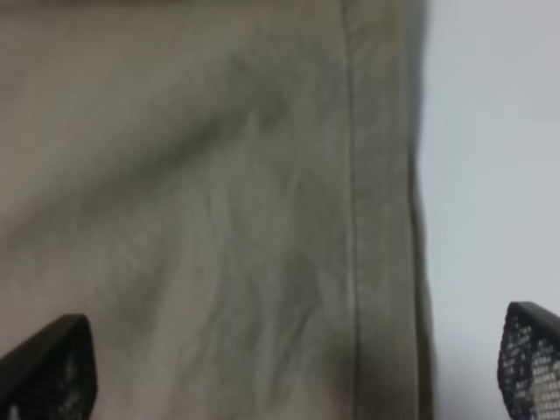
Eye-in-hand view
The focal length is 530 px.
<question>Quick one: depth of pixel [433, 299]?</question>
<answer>211 mm</answer>
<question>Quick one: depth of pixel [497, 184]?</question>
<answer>211 mm</answer>
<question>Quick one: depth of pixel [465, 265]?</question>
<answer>211 mm</answer>
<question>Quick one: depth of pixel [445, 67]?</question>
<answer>221 mm</answer>
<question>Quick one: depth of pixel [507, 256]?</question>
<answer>208 mm</answer>
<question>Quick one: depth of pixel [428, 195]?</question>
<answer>216 mm</answer>
